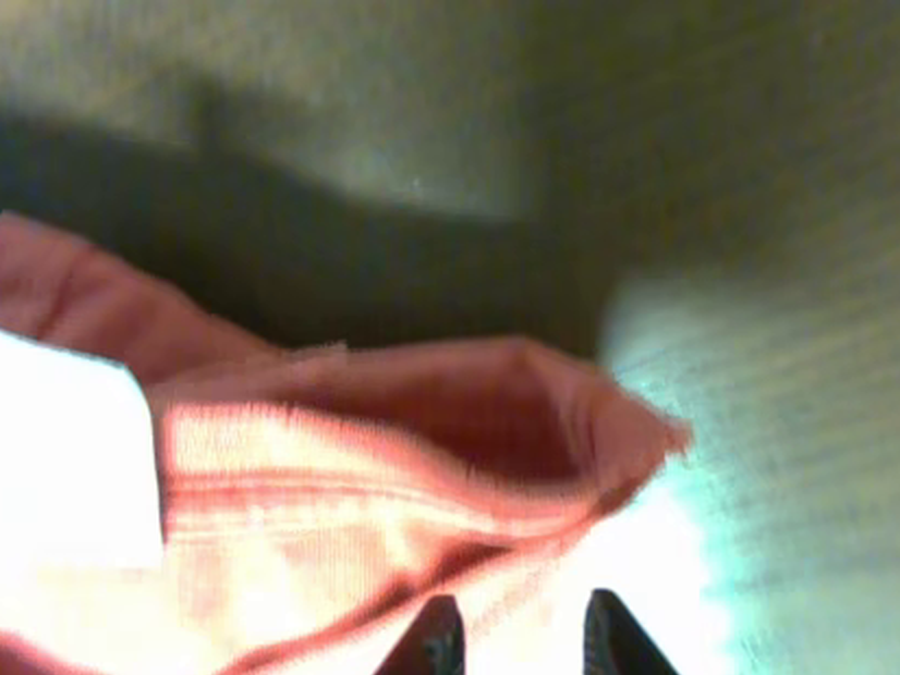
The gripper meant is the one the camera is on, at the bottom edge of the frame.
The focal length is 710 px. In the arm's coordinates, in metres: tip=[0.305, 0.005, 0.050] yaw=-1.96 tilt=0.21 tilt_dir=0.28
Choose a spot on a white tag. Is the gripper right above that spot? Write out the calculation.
White tag: at (42, 456)
Where the gripper would land: (545, 522)
Error right in the picture ≈ -0.090 m
Error up in the picture ≈ 0.013 m
Picture right, in the arm's axes = (cos(yaw), sin(yaw)) = (cos(-1.96), sin(-1.96)) = (-0.379, -0.925)
Picture up, in the arm's axes = (-sin(yaw), cos(yaw)) = (0.925, -0.379)
Move = error right · picture right + error up · picture up = -0.090 · (-0.379, -0.925) + 0.013 · (0.925, -0.379) = (0.046, 0.078) m
Goal = tip + move = (0.305, 0.005) + (0.046, 0.078) = (0.351, 0.083) m
Length of the move = √(0.046² + 0.078²) = 0.091 m
Lined up (within 0.02 m)? 0.091 ≥ 0.02, so no
